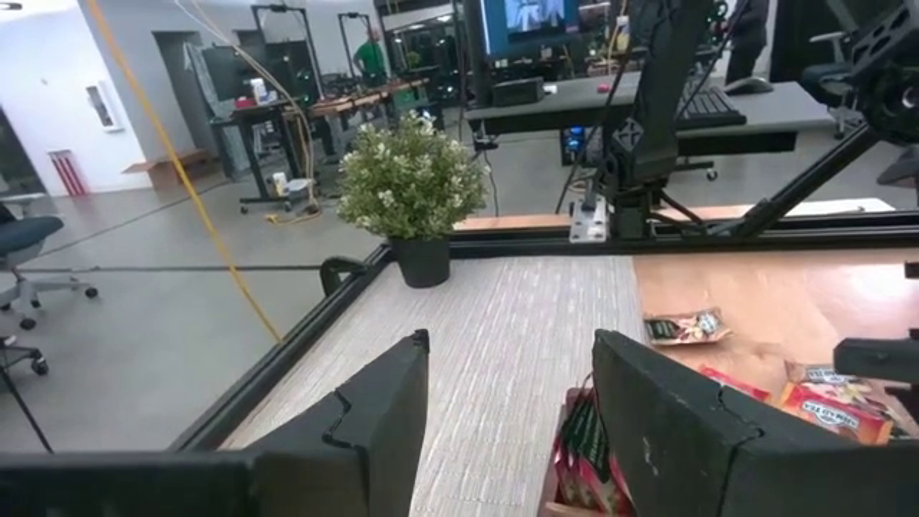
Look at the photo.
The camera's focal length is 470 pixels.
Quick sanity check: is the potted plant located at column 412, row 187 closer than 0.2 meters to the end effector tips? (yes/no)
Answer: no
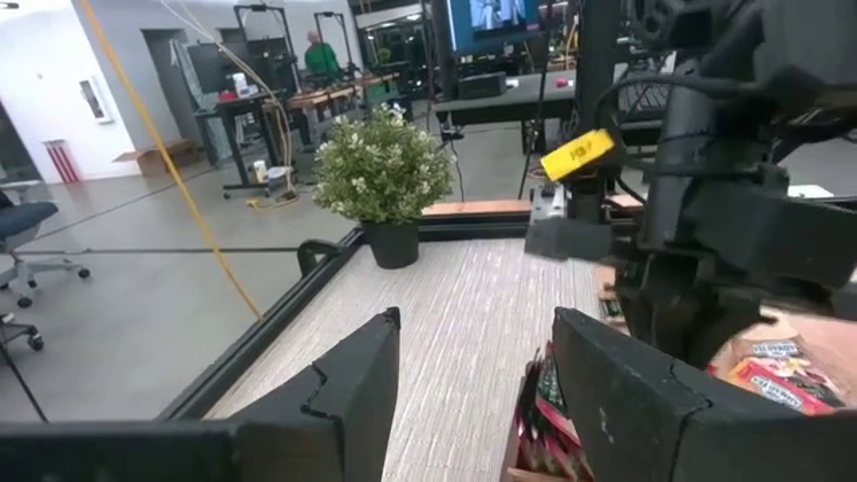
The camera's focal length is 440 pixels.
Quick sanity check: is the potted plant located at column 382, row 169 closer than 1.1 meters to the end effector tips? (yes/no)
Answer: yes
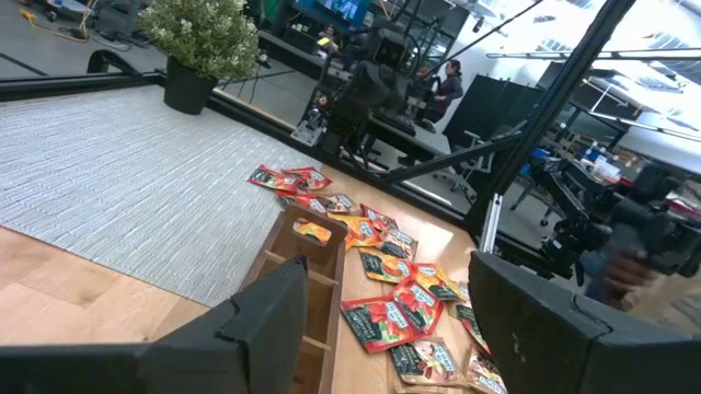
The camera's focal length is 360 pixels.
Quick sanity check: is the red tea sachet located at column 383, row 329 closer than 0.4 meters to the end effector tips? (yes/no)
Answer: yes
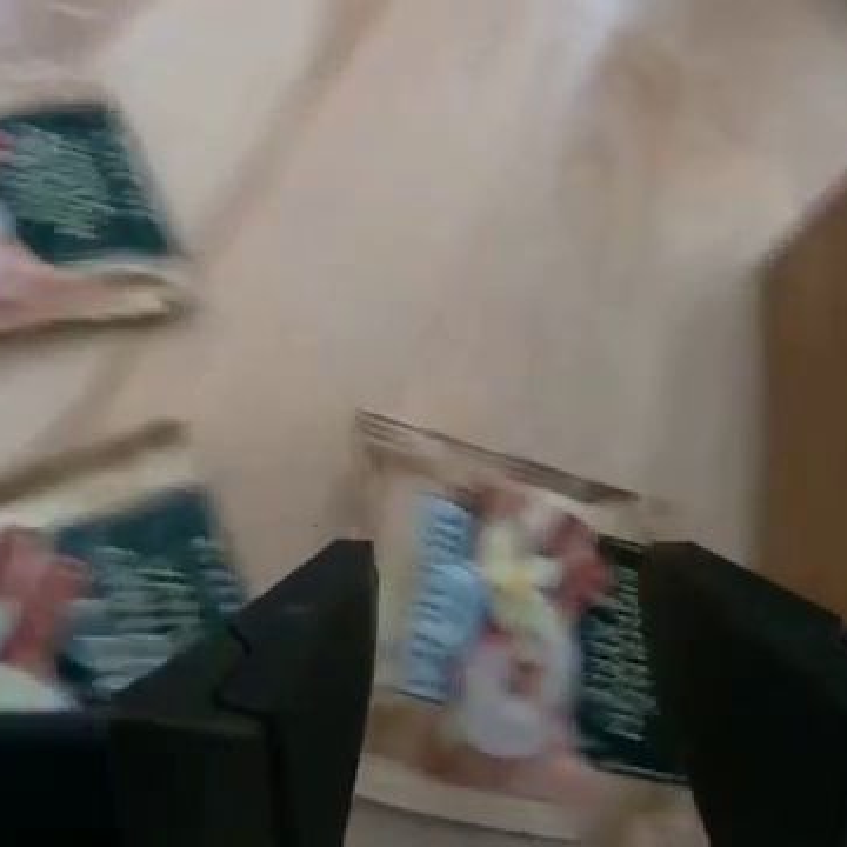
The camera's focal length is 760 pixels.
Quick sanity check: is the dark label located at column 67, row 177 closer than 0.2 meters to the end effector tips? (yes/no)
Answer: yes
